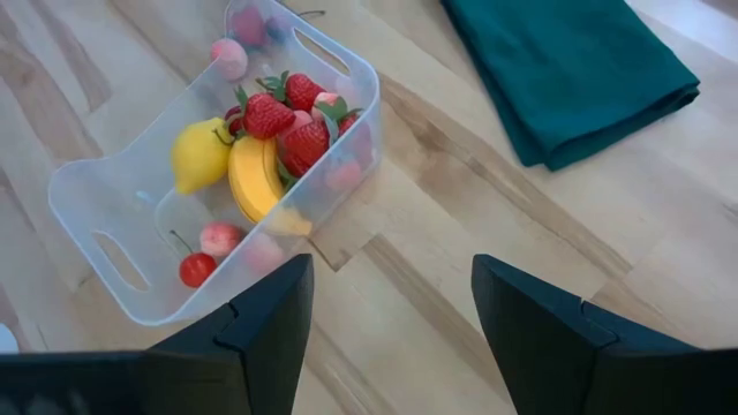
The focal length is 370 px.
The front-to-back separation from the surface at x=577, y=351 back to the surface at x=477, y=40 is 23 cm.
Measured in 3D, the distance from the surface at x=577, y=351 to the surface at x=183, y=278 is 27 cm.
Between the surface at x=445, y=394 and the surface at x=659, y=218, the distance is 18 cm.
